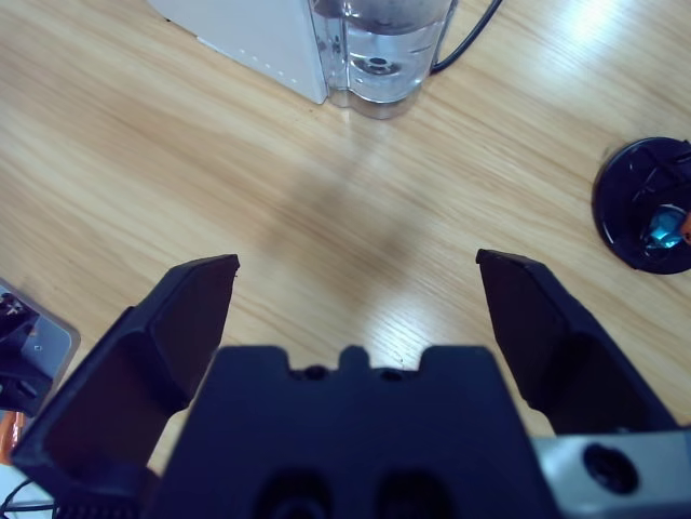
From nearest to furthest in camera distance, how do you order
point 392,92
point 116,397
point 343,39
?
point 116,397 → point 343,39 → point 392,92

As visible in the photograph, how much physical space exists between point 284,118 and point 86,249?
20.4cm

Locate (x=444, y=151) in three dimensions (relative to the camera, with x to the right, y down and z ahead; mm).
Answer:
(75, -101, 265)

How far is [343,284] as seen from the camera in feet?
0.870

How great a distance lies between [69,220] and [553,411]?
1.197 feet

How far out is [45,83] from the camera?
0.278 metres

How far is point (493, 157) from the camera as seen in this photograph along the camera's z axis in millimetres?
263

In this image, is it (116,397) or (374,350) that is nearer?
(116,397)

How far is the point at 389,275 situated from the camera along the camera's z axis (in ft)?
0.866

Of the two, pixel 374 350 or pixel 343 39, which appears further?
pixel 374 350

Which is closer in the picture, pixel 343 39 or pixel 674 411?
pixel 343 39

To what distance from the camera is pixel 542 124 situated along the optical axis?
263 mm

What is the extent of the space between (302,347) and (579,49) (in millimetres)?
340

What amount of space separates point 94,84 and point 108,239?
139 mm

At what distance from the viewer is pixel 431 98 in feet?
0.874

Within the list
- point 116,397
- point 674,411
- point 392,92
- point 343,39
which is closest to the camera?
point 116,397

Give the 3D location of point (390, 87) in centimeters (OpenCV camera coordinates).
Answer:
(2.5, -13.1, 22.4)

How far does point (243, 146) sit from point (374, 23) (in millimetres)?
148

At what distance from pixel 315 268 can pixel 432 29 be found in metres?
0.177

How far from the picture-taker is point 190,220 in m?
0.271

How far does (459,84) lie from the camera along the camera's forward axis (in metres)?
0.266

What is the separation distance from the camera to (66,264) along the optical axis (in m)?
0.274

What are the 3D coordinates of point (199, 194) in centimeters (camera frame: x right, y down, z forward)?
(-13.1, -6.8, 27.1)
